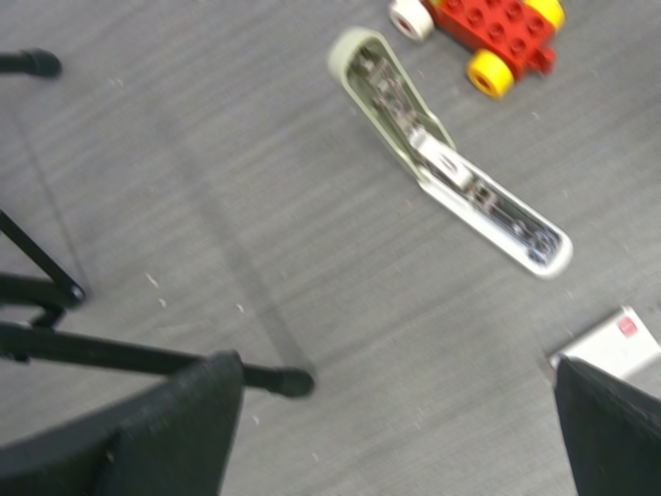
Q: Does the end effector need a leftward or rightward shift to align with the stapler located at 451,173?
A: right
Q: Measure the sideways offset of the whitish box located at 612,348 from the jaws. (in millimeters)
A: 120 mm right
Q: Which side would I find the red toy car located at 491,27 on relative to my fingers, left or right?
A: right
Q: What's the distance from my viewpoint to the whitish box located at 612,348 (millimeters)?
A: 300 mm
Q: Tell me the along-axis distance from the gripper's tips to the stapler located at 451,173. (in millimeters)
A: 165 mm
